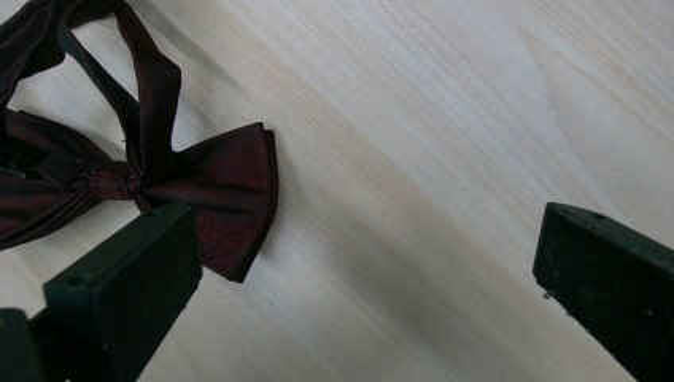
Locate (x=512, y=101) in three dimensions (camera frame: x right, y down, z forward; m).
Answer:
(0.069, -0.035, 0.134)

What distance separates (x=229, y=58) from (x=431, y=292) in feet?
0.419

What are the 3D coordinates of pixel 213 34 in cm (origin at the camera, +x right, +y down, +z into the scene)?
(-5.1, -6.5, 14.4)

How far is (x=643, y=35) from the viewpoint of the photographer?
0.422 feet

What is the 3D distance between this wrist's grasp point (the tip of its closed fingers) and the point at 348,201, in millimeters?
30

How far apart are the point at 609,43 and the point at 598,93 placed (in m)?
0.019

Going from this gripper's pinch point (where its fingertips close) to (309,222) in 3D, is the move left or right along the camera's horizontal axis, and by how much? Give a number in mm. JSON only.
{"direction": "left", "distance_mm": 20}

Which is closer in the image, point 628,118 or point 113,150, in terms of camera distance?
point 628,118

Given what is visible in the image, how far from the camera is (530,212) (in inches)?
5.36

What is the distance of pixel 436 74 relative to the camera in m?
0.136

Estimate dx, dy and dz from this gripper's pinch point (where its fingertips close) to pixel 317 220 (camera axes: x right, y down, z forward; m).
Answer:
(-0.017, 0.006, 0.031)

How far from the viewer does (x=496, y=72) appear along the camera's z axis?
134 millimetres

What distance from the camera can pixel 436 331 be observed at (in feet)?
0.466

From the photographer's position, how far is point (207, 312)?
15.1 centimetres

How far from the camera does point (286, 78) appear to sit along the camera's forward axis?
0.142 m

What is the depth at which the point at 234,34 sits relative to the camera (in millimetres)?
143

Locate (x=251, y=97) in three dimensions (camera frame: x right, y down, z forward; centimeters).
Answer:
(-3.5, -3.8, 14.3)

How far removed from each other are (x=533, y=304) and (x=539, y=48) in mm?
101

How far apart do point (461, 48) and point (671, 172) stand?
92 mm

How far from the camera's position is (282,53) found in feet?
0.464

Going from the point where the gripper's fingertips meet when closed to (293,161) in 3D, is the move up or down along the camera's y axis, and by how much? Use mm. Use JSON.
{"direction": "up", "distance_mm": 19}

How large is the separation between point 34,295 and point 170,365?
7.2 cm

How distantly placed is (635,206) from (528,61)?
0.226 ft
